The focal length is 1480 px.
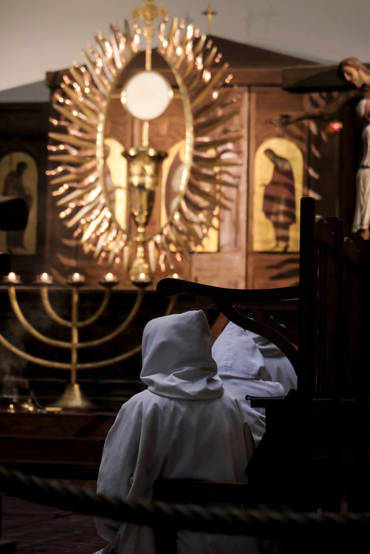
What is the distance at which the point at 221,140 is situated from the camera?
12.3 meters

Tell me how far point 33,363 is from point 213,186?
236 cm

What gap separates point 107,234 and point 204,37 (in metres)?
1.95

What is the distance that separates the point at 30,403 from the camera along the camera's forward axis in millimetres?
9680

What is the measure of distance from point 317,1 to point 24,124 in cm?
289

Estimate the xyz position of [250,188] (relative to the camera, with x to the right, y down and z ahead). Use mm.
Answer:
(564, -759, 12672)

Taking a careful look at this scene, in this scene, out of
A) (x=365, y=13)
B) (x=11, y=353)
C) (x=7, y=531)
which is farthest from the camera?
(x=365, y=13)

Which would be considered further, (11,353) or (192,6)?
(192,6)

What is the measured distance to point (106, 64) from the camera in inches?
495

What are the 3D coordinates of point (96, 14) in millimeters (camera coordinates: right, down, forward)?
(-839, -2489, 14000)

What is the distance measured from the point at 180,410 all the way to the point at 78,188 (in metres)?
8.82

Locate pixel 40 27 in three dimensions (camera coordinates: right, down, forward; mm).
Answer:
(-1381, -2385, 14133)

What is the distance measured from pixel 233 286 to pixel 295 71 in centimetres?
189

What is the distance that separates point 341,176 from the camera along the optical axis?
1242 cm

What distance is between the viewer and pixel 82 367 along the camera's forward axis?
31.9 ft

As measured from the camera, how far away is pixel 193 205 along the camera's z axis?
12.4 m

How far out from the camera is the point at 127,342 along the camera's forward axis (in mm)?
10742

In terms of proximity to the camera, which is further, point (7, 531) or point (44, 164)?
point (44, 164)

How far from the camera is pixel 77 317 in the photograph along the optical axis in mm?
10078

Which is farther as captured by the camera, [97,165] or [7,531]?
[97,165]

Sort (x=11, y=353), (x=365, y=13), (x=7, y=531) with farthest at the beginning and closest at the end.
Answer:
(x=365, y=13), (x=11, y=353), (x=7, y=531)

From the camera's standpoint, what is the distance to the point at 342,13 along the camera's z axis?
13219 mm

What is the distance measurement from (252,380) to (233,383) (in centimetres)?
6
